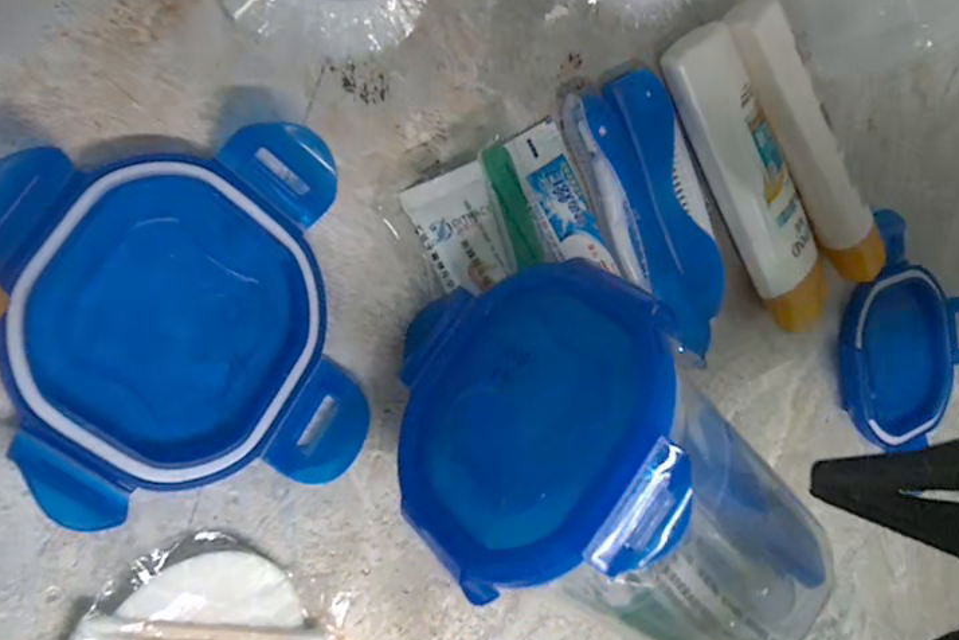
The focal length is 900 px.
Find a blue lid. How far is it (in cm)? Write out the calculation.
Pixel: (540, 366)
Opposite edges: (511, 279), (564, 573)
Size in pixels = √((564 − 511)² + (573 − 279)²) = 299 px
Actual size ≈ 7.3 cm
Distance from the camera = focal length × actual size ÷ size in pixels = 900 × 7.3 ÷ 299 = 22.0 cm
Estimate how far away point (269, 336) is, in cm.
26.7
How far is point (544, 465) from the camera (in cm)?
22.5
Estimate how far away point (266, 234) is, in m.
0.263
